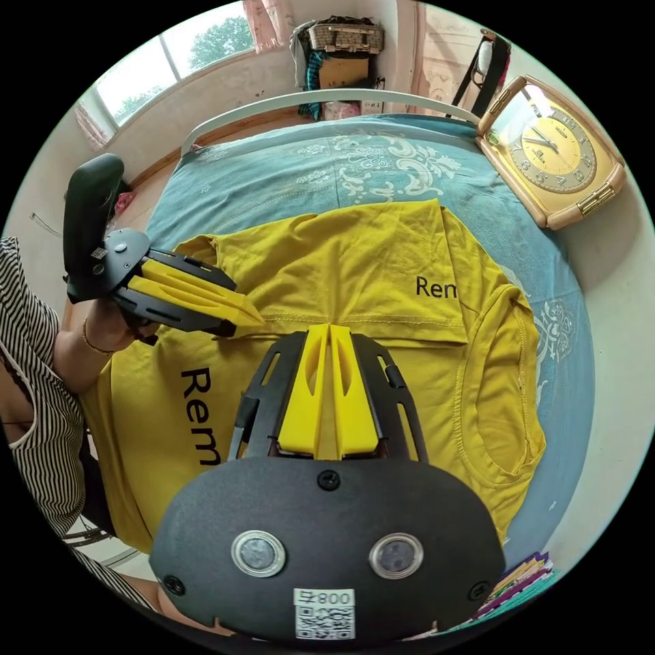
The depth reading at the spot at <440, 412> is 17.8 centimetres.
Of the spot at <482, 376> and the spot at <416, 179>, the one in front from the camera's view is the spot at <482, 376>.
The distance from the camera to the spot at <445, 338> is 18.9 centimetres.
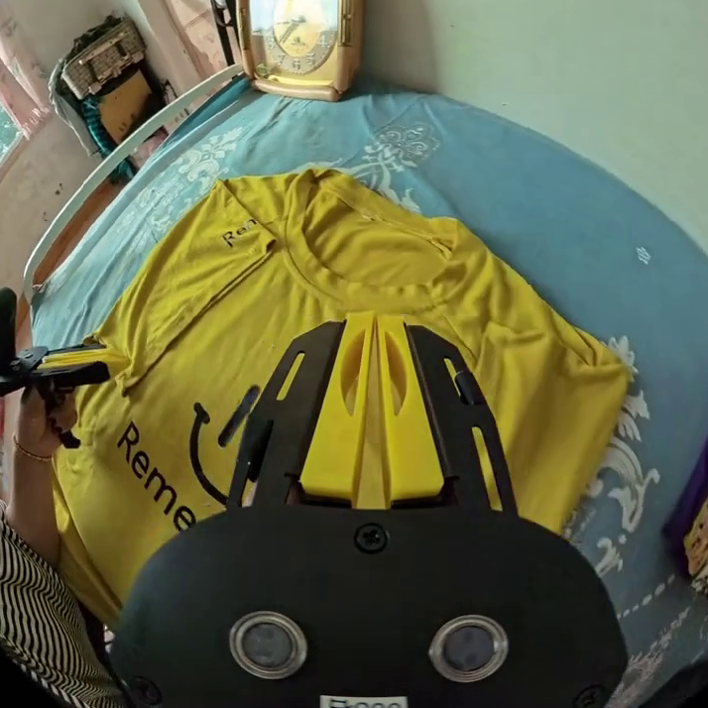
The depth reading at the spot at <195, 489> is 26.1 centimetres.
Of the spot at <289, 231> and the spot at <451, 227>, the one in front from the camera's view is the spot at <451, 227>.
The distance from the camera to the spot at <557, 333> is 22.8 centimetres.
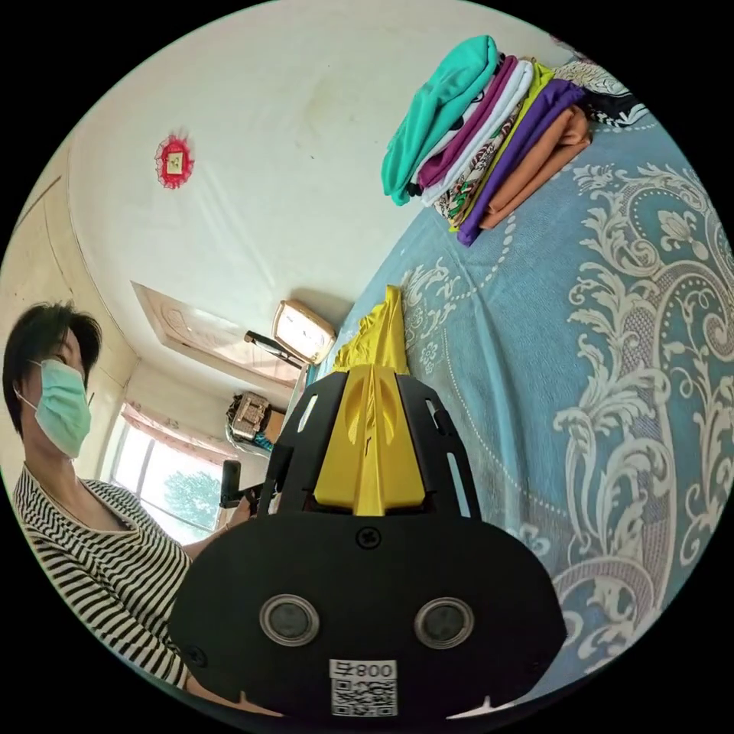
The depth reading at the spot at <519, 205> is 20.6 centimetres.
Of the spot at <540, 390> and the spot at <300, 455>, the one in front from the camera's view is the spot at <300, 455>.
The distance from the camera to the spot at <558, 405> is 11.9 centimetres.
